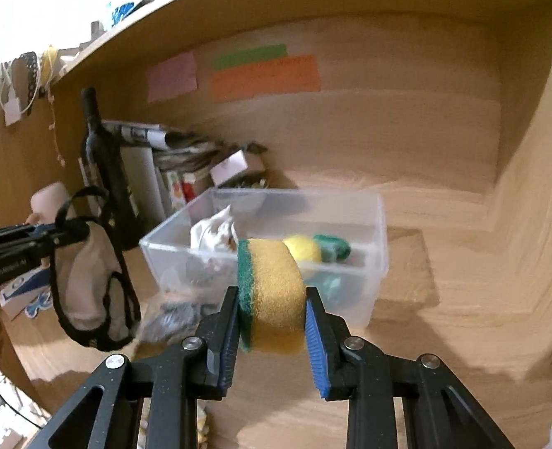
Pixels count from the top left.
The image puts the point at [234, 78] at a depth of 416 mm.
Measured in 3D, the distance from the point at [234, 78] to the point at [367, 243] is 369 mm.
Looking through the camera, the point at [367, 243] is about 347 mm away.
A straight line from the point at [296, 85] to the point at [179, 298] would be 374 mm long.
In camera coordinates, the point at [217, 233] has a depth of 286 mm.
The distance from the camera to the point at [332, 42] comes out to 329 mm.
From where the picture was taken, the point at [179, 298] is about 291 mm away.
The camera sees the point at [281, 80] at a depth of 393 mm.
